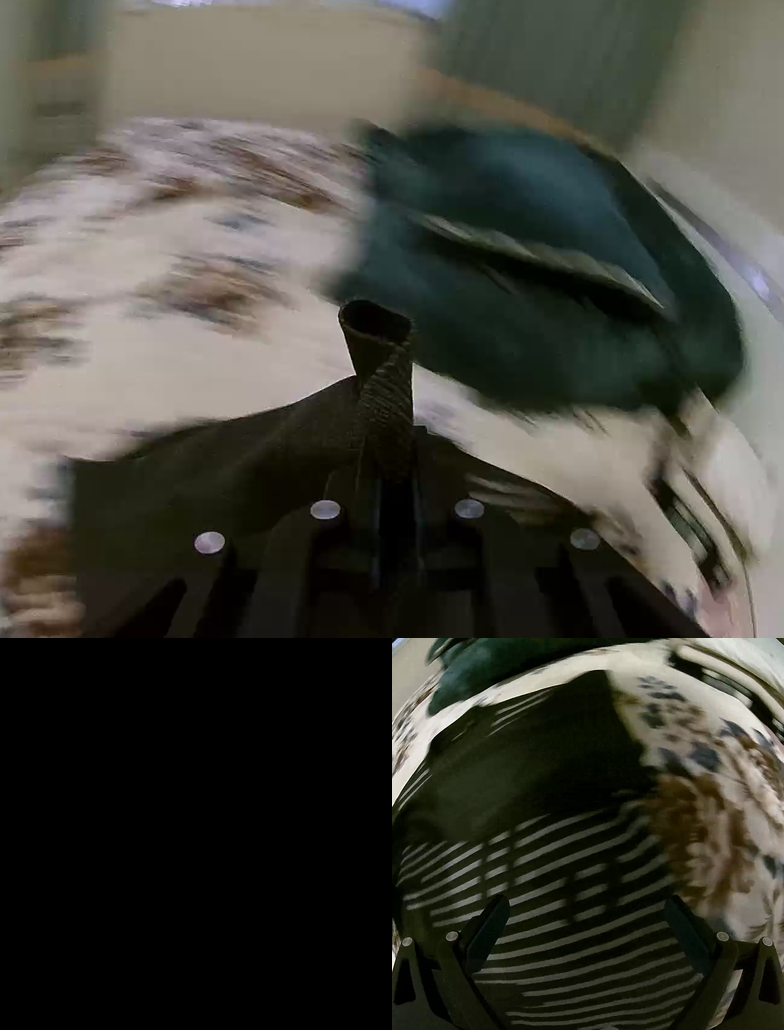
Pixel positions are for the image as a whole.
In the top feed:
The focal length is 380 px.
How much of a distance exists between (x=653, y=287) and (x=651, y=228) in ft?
1.14

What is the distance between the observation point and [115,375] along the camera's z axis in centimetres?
33.2

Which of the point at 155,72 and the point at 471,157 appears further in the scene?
the point at 155,72

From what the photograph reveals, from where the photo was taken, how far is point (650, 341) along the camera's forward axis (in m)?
0.42

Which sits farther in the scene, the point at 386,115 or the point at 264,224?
the point at 386,115

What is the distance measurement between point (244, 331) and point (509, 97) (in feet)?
3.75

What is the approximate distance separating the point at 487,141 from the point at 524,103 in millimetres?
671

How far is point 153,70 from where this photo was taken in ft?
3.15

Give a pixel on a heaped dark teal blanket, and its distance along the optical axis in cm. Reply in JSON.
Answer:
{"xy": [541, 263], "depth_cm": 41.3}

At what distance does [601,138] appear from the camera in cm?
108.4

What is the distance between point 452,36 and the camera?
36.30 inches

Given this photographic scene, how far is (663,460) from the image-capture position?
0.45 metres

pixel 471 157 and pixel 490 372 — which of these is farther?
pixel 471 157

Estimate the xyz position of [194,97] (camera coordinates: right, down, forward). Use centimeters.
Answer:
(-72.2, -82.4, 106.0)

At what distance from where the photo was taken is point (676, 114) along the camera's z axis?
0.83 metres

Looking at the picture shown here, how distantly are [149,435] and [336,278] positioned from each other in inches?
13.18

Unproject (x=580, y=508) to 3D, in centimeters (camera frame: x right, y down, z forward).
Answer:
(23.0, 22.7, 37.0)

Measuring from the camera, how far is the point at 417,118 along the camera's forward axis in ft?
3.68
